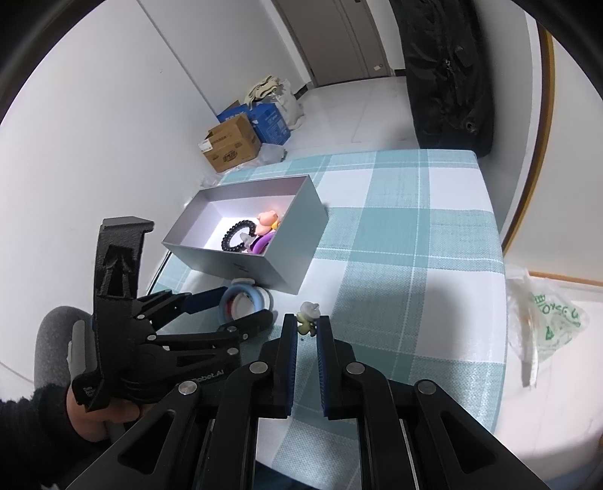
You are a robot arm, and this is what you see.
<question>Pixel (x=363, y=94) is how far from the camera?</question>
<answer>147.7 cm from the camera.</answer>
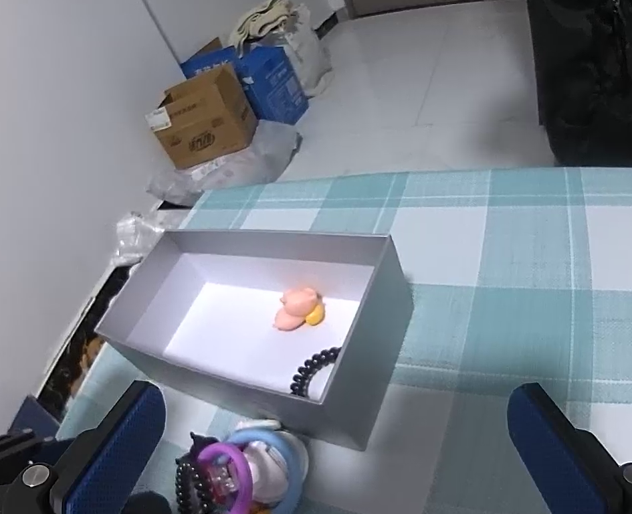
<question>Pixel (x=418, y=35) is how far from the camera?</question>
<answer>169.8 cm from the camera.</answer>
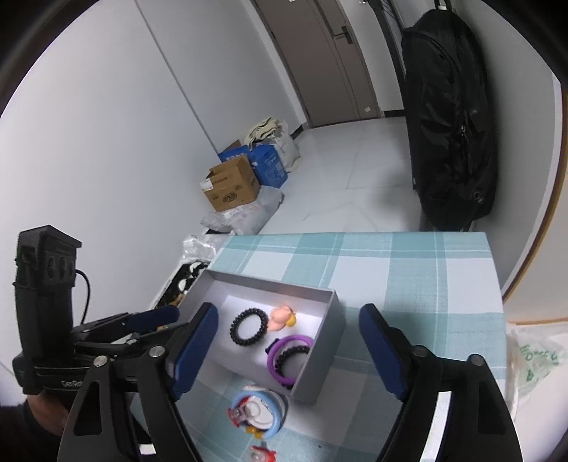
<question>Pixel (x=258, y=150) is how far from the camera?</question>
<answer>127.0 cm from the camera.</answer>
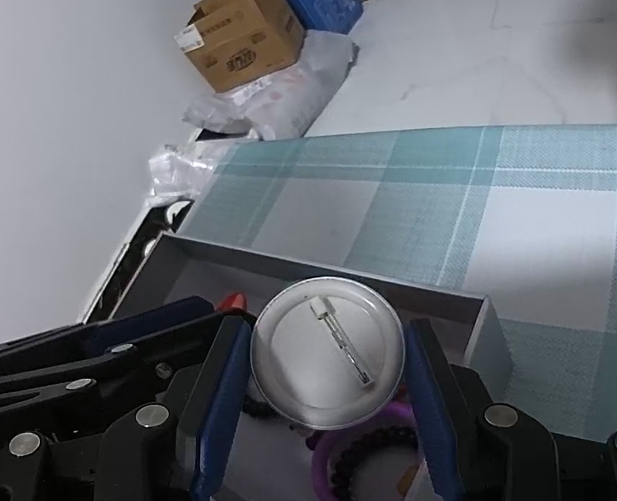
<question>Pixel (x=281, y=24) is how far from the camera?</question>
<answer>99.5 cm from the camera.</answer>
